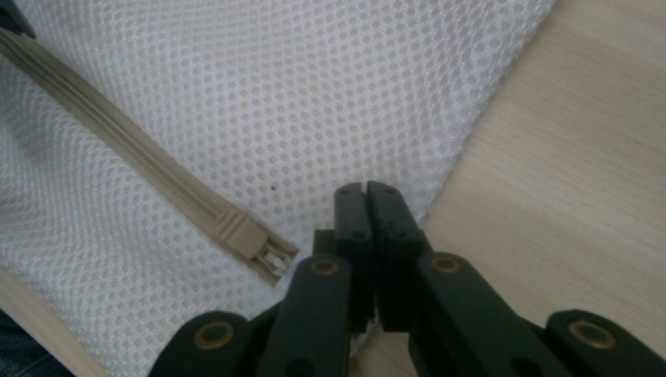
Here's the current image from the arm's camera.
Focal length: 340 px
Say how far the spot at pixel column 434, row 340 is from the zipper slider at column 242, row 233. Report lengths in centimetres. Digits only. 6.2
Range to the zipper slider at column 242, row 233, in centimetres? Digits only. 10.0
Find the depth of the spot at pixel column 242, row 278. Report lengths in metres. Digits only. 0.100
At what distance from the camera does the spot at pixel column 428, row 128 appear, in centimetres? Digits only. 9.7
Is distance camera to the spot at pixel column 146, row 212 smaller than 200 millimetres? yep
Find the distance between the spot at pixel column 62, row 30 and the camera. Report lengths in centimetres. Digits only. 13.6
